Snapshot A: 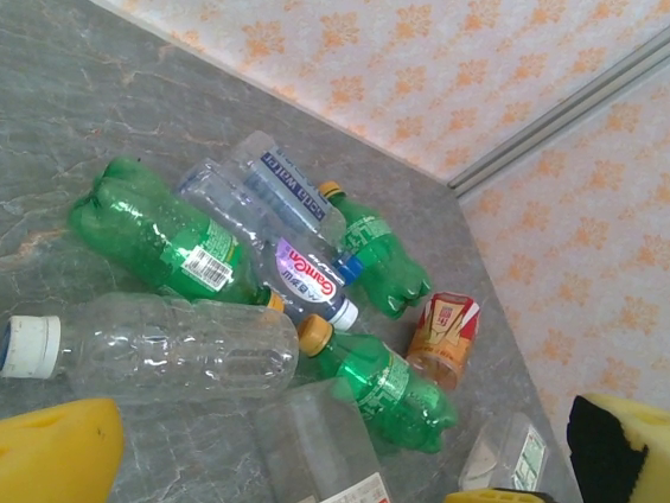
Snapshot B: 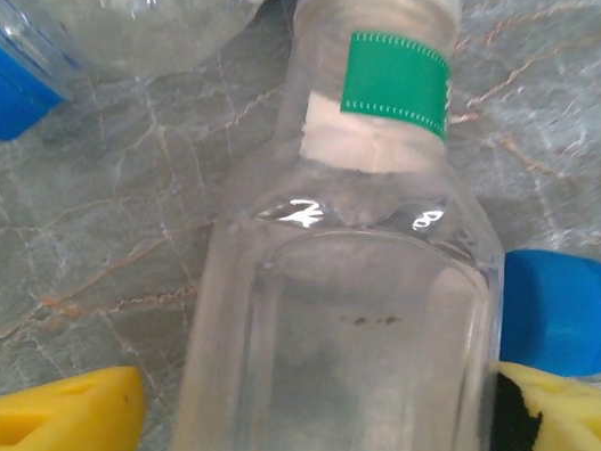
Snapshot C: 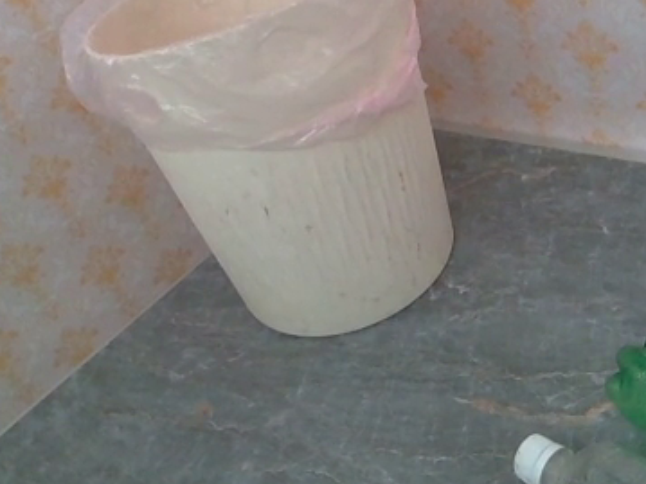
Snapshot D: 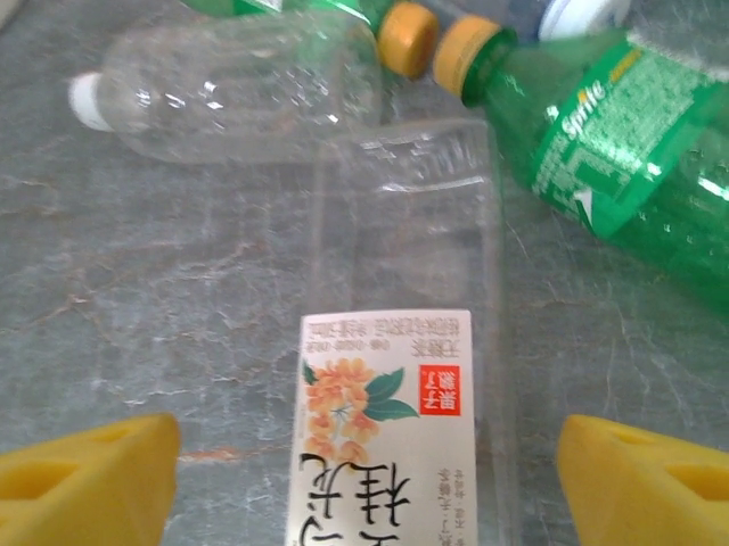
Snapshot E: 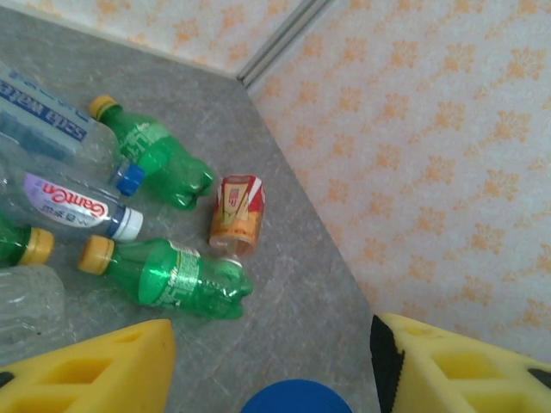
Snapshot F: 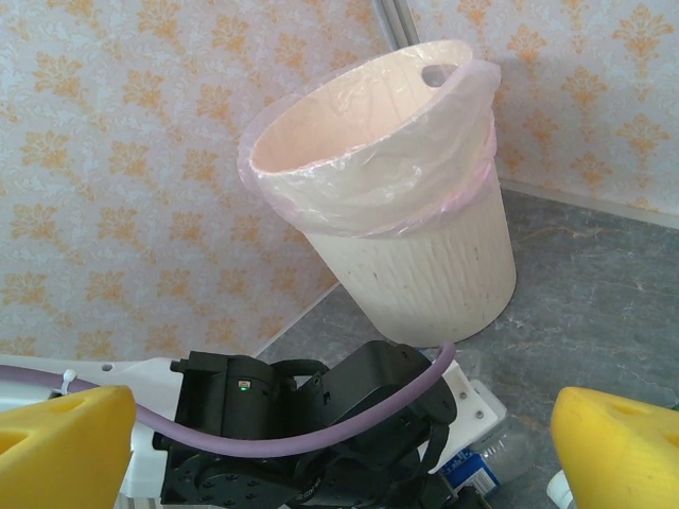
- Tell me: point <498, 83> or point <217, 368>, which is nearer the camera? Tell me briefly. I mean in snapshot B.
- Point <217, 368>, it seems.
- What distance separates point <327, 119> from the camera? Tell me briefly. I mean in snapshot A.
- Around 27.1 inches.
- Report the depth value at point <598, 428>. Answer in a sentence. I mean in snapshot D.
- I'd say 3.2 inches.
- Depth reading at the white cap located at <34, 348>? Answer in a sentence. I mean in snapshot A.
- I'd estimate 8.9 inches.
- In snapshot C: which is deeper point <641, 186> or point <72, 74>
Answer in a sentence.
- Point <641, 186> lies farther out.
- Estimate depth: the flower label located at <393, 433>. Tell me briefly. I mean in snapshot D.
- Approximately 4.9 inches.
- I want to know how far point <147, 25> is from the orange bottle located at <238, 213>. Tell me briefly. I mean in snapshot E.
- About 14.9 inches apart.
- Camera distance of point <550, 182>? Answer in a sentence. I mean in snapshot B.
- I'd say 5.6 inches.
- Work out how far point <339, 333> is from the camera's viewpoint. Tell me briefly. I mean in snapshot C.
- Roughly 24.9 inches.
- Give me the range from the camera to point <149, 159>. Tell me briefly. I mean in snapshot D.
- Depth: 10.2 inches.
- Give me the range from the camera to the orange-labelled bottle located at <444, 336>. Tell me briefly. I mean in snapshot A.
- 18.6 inches or so.
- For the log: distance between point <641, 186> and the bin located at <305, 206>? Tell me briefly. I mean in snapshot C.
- Close to 13.0 inches.
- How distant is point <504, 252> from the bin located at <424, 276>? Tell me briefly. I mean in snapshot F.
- About 4.8 inches apart.
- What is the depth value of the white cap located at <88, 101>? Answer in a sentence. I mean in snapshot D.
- The camera is 9.0 inches from the white cap located at <88, 101>.
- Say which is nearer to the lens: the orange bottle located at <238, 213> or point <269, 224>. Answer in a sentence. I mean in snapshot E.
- That's the orange bottle located at <238, 213>.
